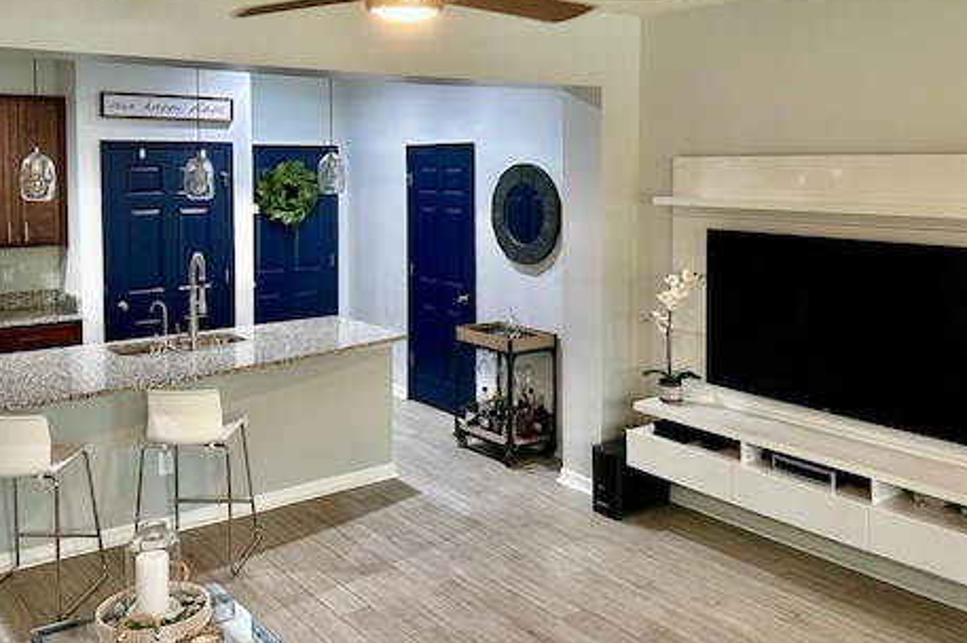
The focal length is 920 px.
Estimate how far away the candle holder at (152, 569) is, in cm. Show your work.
Endpoints: (161, 519), (161, 620)
Physical size ≈ 30.1 cm
Size in pixels = 620 − 519 = 101 px
Depth = focal length × physical size / size in pixels = 920 × 30.1 / 101 = 274.2 cm
